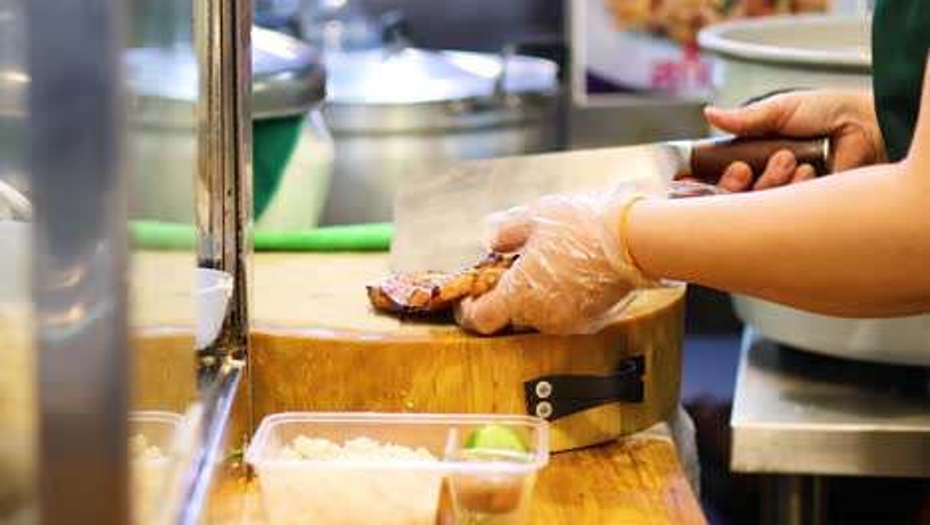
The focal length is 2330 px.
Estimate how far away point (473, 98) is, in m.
2.55
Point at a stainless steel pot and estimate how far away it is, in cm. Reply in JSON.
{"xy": [428, 118], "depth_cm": 251.4}
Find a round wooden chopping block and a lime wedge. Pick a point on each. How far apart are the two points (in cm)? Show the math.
Round wooden chopping block: at (442, 356), depth: about 176.7 cm
Lime wedge: at (495, 438), depth: about 159.5 cm
Difference in the image plane: about 6.2 cm
Depth difference = 176.7 - 159.5 = 17.2 cm
Distance = sqrt(difference in the image plane^2 + depth difference^2) = sqrt(6.2^2 + 17.2^2) = 18.3 cm
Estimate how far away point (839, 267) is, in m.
1.60
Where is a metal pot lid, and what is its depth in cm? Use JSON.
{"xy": [434, 76], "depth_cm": 257.9}
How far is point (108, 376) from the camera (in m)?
1.19
